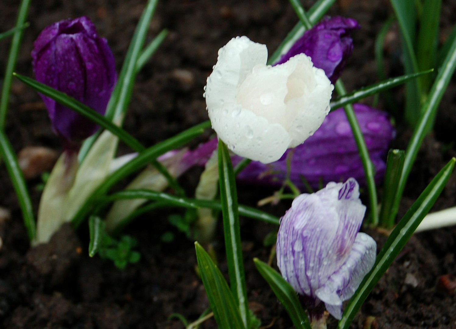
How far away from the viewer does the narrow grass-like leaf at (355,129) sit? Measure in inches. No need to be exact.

about 10 inches

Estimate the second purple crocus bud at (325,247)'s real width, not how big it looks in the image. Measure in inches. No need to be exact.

about 1 inch

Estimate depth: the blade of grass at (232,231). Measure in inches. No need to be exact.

about 8 inches

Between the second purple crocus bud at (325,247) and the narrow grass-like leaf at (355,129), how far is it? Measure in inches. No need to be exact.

about 3 inches

